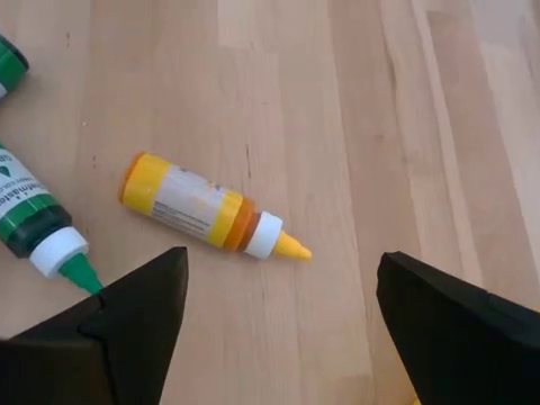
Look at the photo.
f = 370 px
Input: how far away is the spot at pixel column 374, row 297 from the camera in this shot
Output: It's about 24.9 centimetres away.
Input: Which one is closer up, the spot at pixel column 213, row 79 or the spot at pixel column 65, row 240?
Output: The closer one is the spot at pixel column 65, row 240.
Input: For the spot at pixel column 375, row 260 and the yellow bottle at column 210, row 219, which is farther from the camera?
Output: Looks like the spot at pixel column 375, row 260.
